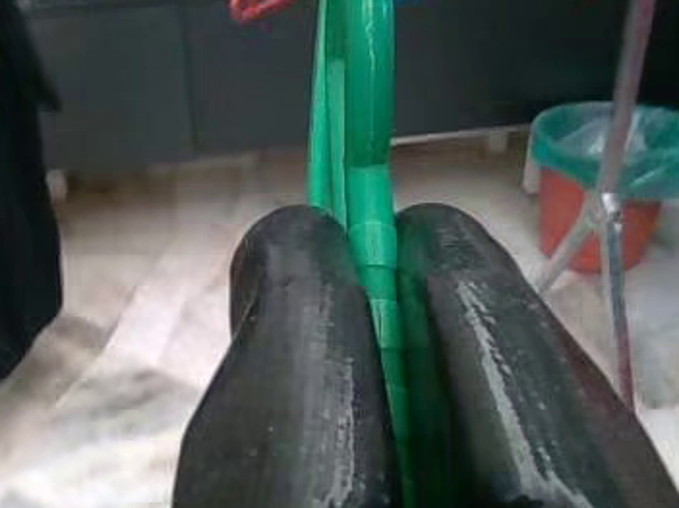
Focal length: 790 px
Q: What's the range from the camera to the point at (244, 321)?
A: roughly 73 mm
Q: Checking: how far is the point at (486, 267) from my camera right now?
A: roughly 79 mm
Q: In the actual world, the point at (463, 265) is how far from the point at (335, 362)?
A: roughly 21 mm
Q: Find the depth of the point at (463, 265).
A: roughly 79 mm
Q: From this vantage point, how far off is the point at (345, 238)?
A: roughly 88 mm
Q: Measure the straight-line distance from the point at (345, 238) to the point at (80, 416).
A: roughly 1213 mm
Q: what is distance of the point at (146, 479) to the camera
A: roughly 1093 mm
